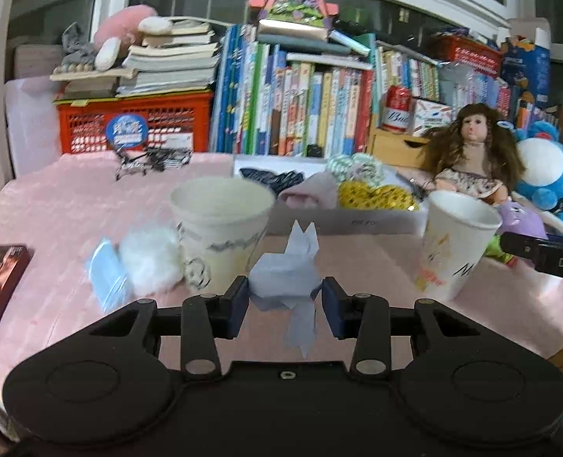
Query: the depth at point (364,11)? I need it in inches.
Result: Maybe 28.3 inches.
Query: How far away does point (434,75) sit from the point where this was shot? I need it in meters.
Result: Depth: 0.639 meters.
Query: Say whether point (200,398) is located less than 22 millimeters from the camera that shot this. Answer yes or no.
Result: No
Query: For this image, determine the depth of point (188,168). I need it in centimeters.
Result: Depth: 51.9 centimeters.
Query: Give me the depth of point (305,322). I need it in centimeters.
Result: Looks like 13.9 centimeters.
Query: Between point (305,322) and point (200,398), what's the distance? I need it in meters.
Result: The distance is about 0.093 meters.
